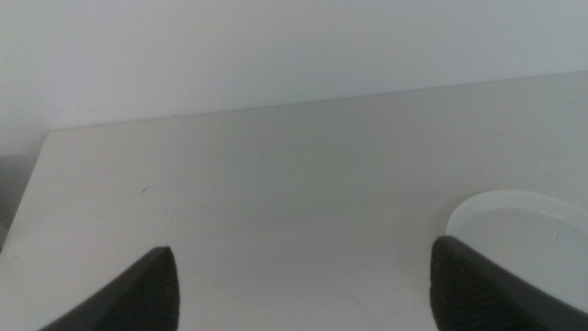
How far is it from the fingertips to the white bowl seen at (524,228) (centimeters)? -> My estimate: 44.0 centimeters.
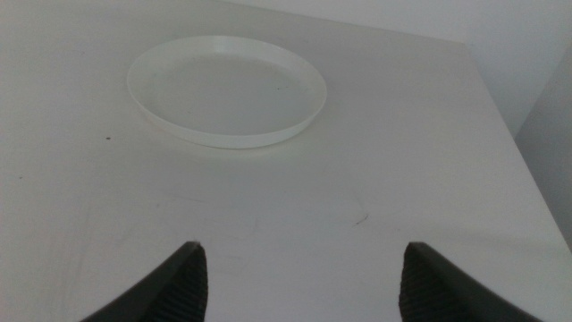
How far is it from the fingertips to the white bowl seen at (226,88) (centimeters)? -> My estimate: 31.5 centimeters.
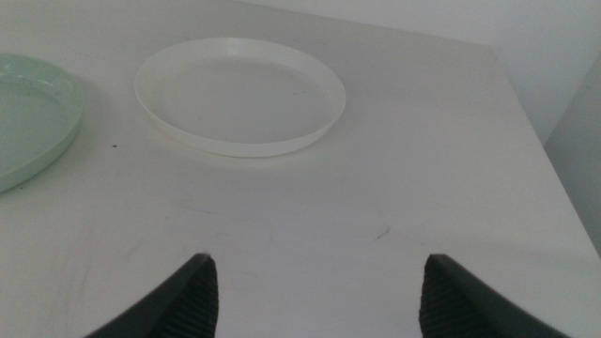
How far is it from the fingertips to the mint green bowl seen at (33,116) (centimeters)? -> My estimate: 32.3 centimeters.
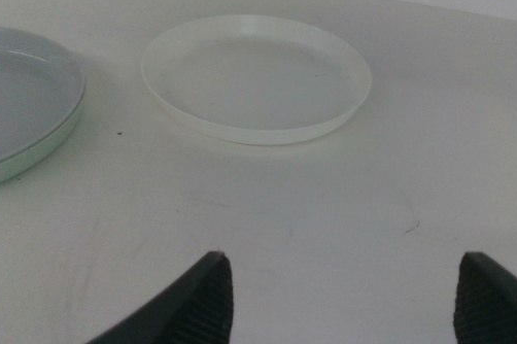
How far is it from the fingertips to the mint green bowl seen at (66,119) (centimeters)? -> My estimate: 27.3 centimeters.
